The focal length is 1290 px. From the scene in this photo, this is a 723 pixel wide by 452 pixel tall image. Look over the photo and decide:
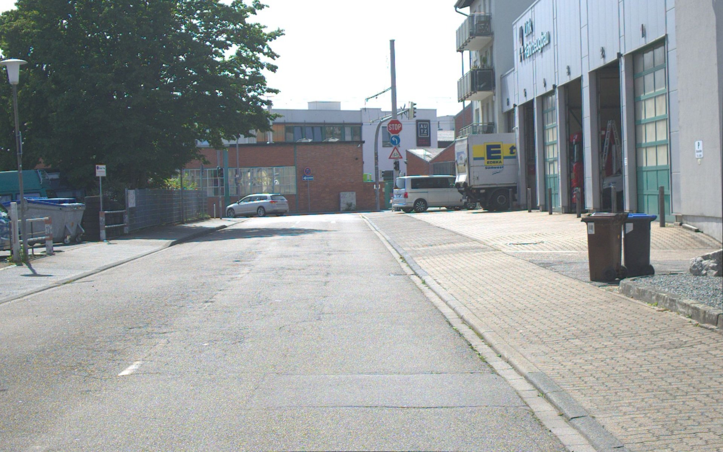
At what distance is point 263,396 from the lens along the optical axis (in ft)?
31.5

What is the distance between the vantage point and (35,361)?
11.7m

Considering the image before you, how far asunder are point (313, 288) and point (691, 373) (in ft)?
33.2

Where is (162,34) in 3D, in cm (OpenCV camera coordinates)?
(-737, -693, 4825)

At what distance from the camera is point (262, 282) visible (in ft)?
68.8

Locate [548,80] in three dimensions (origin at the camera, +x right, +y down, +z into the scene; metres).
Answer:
(7.89, -5.85, 53.85)

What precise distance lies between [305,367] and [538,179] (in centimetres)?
4882

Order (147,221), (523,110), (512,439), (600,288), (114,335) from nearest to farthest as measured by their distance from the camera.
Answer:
(512,439) < (114,335) < (600,288) < (147,221) < (523,110)

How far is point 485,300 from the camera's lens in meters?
16.7

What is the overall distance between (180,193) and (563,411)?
4794cm

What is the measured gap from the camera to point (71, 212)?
126ft

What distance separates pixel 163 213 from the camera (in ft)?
165

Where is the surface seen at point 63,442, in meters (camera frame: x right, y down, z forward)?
(-1.84, 1.36, 8.00)

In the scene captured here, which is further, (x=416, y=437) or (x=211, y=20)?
(x=211, y=20)

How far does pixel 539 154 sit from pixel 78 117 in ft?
72.5

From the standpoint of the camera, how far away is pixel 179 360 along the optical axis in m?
11.7

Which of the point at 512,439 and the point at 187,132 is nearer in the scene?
the point at 512,439

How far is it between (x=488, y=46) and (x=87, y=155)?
28.3 meters

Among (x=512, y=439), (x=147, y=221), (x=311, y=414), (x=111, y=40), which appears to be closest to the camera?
(x=512, y=439)

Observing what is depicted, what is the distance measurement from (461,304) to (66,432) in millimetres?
8895

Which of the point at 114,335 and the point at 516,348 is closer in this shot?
the point at 516,348

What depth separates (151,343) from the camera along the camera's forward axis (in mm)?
13028

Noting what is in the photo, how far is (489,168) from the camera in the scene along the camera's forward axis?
60.2m
